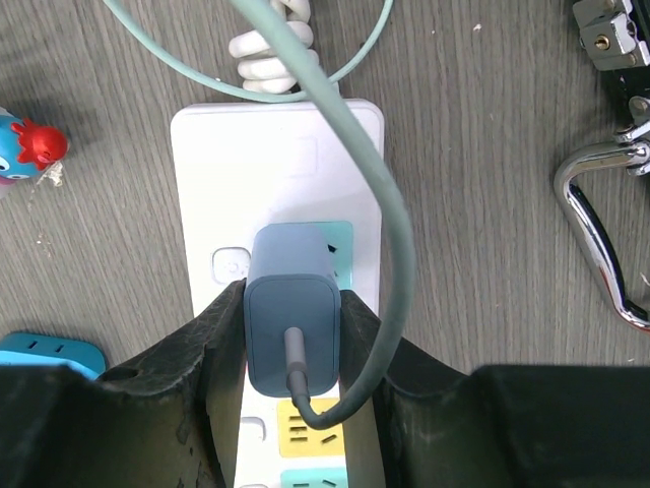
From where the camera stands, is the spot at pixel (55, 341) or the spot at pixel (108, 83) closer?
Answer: the spot at pixel (108, 83)
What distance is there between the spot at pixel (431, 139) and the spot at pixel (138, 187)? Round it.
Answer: 13 cm
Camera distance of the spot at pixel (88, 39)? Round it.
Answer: 17 cm
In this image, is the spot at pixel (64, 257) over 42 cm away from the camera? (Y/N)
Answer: N
